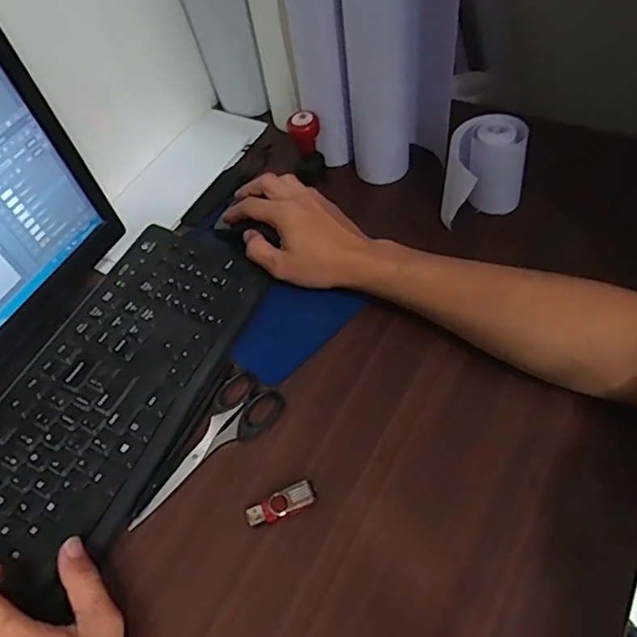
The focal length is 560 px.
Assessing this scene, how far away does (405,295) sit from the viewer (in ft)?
1.629

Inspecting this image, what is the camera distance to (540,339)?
17.43 inches

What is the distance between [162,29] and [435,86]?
326 mm

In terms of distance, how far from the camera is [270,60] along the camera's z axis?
2.119 feet

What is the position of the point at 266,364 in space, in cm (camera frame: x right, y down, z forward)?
(-4.7, 4.2, 51.2)

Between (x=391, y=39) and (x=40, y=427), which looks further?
(x=391, y=39)

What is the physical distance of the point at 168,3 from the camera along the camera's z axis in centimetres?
64.0

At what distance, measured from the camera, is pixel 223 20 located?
642 mm

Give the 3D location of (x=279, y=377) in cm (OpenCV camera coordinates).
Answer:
(-3.5, 5.3, 50.7)

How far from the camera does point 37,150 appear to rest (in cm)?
42.9

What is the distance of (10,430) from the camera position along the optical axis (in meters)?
0.471

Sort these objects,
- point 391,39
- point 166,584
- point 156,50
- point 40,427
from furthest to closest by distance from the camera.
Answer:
point 156,50, point 391,39, point 40,427, point 166,584

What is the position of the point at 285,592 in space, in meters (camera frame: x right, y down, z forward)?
(-0.024, 0.198, 0.408)

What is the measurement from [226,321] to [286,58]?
0.303m

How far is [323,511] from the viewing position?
42.7 cm

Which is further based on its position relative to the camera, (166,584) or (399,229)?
(399,229)

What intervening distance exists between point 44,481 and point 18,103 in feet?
0.942

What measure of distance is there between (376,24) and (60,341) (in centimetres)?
41.1

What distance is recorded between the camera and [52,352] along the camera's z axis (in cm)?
51.2

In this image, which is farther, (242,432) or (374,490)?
(242,432)

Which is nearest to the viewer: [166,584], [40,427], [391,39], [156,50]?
[166,584]

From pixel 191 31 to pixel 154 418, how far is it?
470mm

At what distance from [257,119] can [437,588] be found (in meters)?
0.591
